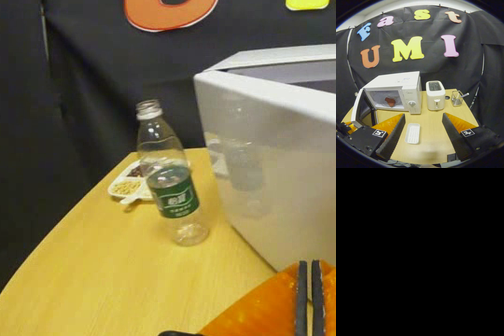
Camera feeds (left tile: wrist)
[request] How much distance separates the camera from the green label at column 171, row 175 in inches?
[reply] 14 inches
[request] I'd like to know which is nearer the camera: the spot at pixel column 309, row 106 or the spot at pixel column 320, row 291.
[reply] The spot at pixel column 320, row 291
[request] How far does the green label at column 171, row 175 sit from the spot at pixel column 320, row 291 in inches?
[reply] 11 inches
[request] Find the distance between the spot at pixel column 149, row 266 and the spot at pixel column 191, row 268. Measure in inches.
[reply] 2 inches
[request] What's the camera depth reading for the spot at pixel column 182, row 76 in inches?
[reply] 28 inches
